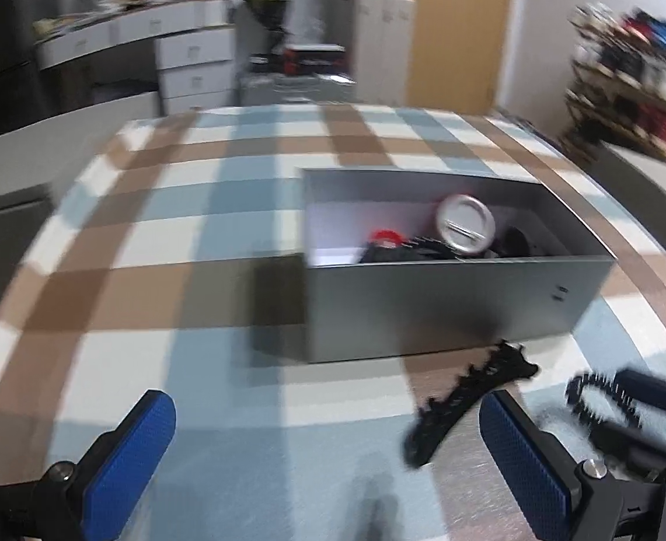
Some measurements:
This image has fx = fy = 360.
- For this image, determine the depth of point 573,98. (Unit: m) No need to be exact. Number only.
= 1.3
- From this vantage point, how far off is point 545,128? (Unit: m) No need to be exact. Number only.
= 1.9
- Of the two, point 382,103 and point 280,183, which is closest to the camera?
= point 280,183
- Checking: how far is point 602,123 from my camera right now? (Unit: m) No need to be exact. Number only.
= 1.2
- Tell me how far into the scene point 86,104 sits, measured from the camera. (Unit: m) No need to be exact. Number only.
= 1.5
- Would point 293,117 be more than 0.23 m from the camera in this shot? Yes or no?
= Yes
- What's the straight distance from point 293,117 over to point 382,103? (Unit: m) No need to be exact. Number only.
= 1.3
